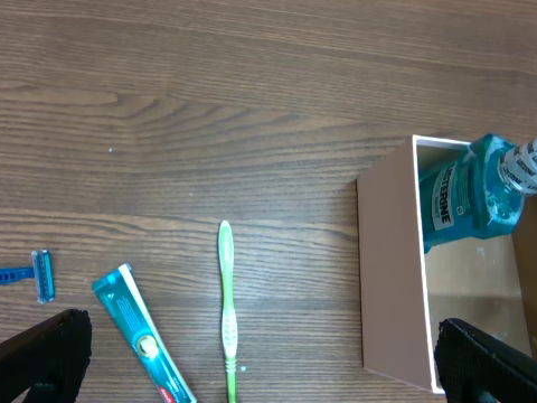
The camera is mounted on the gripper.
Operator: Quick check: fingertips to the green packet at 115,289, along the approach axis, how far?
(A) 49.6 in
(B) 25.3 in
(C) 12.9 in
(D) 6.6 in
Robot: (D) 6.6 in
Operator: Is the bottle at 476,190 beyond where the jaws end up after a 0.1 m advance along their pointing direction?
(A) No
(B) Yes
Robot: (B) Yes
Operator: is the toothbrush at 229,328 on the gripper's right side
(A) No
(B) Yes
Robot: (A) No
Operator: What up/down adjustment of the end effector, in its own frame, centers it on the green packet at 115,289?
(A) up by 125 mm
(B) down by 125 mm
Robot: (B) down by 125 mm
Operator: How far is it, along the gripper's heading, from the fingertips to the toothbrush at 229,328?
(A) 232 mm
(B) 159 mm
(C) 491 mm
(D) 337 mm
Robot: (B) 159 mm
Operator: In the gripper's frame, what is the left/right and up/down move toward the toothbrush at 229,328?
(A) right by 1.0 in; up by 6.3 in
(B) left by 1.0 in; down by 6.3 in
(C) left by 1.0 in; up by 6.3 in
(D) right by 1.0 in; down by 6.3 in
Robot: (B) left by 1.0 in; down by 6.3 in
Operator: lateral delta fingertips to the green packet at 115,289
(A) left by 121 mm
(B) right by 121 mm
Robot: (A) left by 121 mm
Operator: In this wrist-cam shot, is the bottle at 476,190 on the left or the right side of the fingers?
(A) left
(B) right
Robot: (B) right
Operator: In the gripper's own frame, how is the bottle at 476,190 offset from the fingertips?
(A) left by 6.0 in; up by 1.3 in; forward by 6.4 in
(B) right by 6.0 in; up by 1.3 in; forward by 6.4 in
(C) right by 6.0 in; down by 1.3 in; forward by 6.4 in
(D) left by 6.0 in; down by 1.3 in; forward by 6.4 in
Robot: (C) right by 6.0 in; down by 1.3 in; forward by 6.4 in
